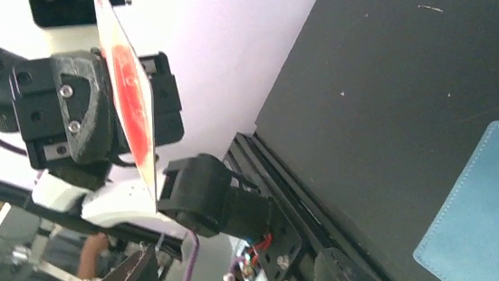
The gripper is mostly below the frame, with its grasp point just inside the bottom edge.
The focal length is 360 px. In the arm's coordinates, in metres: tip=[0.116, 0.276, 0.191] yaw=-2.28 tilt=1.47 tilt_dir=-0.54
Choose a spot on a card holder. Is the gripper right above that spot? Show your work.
Card holder: at (468, 247)
Where the gripper would land: below the picture
Offset right in the picture ≈ -0.015 m
Offset up in the picture ≈ 0.078 m
Picture right, in the arm's axes = (cos(yaw), sin(yaw)) = (cos(-2.28), sin(-2.28)) = (-0.651, -0.759)
Picture up, in the arm's axes = (-sin(yaw), cos(yaw)) = (0.759, -0.651)
Move = offset right × picture right + offset up × picture up = -0.015 × (-0.651, -0.759) + 0.078 × (0.759, -0.651) = (0.069, -0.039) m
New position = tip + move = (0.116, 0.276) + (0.069, -0.039) = (0.185, 0.237) m
Length of the move = √(0.069² + (-0.039)²) = 0.079 m
Lined up (within 0.02 m)? 0.079 ≥ 0.02, so no
